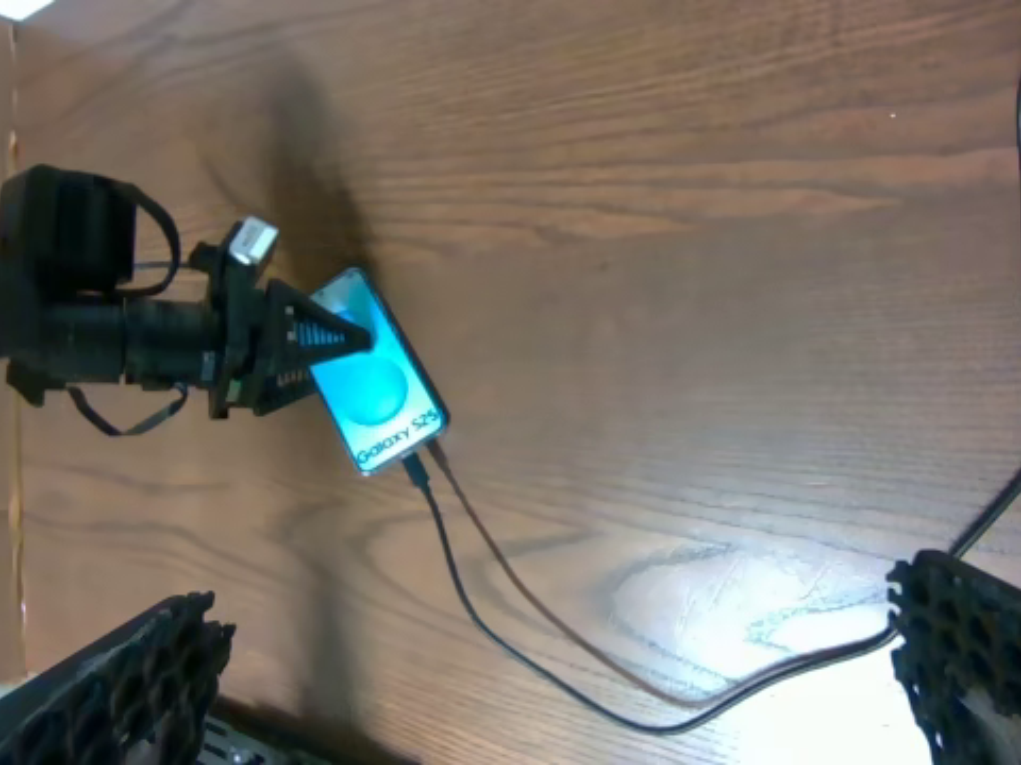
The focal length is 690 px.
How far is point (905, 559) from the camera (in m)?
0.336
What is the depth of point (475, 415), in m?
0.475
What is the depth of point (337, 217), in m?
0.545
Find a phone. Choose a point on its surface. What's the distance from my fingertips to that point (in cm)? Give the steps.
Where the fingertips would meet: pixel (528, 632), depth ≈ 9.5 cm
Phone: pixel (377, 392), depth ≈ 49.4 cm
Forward = object depth - fingertip depth = 49.4 - 9.5 = 39.9 cm
Right of the fingertips ≈ -10.8 cm
Down from the fingertips ≈ -2.6 cm
Straight-line distance = √(forward² + right² + down²) = √(39.9² + (-10.8)² + (-2.6)²) = 41.4 cm
